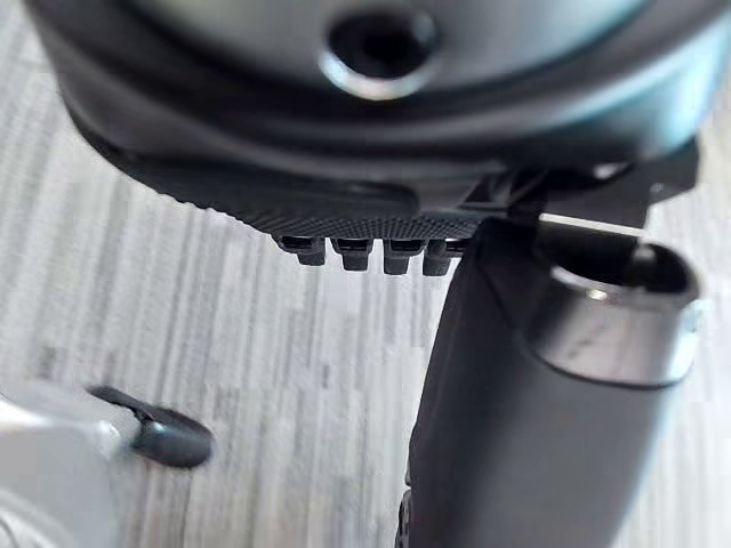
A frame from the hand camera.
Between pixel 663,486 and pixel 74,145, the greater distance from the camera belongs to pixel 663,486.
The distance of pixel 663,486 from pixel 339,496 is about 84.7 cm.
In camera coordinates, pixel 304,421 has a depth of 60.4 cm.
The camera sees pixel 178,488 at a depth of 52.1 cm.
